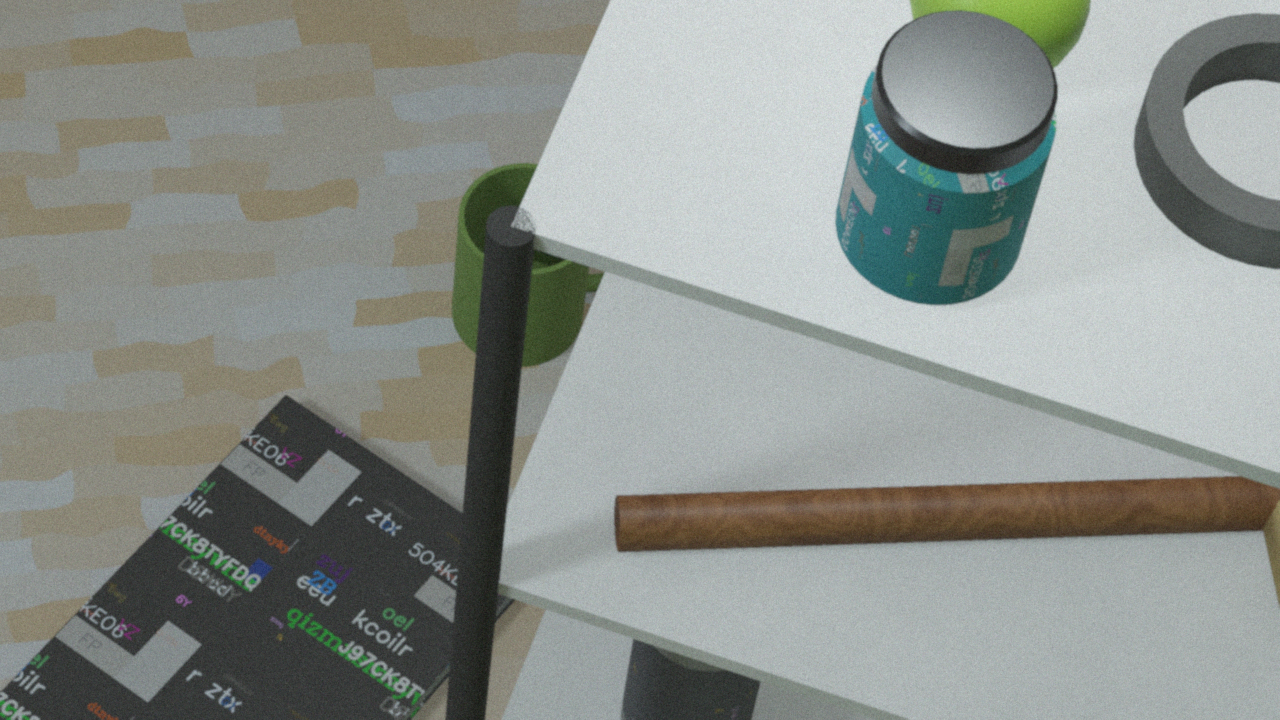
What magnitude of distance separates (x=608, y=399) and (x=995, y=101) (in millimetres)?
388

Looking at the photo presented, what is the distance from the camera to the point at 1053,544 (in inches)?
61.26

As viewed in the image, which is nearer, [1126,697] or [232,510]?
[1126,697]

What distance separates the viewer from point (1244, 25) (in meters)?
1.357

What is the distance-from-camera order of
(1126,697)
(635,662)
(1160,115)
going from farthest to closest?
1. (635,662)
2. (1126,697)
3. (1160,115)

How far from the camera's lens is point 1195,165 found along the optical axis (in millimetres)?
1317

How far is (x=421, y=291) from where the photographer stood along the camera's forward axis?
6.332ft

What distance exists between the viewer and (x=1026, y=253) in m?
1.318

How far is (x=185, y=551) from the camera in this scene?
71.27 inches

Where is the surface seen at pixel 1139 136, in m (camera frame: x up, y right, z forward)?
(0.085, 0.191, 1.340)

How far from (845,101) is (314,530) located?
0.567m

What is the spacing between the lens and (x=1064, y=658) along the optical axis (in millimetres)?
1524

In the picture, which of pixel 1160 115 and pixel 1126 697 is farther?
pixel 1126 697

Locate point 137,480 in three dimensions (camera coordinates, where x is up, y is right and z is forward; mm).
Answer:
(-64, -265, 1848)

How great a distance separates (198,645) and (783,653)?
1.286 feet

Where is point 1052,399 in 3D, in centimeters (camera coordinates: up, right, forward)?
(-1.4, 15.1, 128.3)

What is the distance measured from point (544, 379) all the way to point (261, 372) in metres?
0.153

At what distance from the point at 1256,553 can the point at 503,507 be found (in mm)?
347

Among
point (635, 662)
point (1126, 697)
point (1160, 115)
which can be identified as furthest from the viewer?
point (635, 662)

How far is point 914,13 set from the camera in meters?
1.339

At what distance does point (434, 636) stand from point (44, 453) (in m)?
0.236

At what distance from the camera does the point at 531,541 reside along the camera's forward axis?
1.534 meters

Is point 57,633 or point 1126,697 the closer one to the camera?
point 1126,697
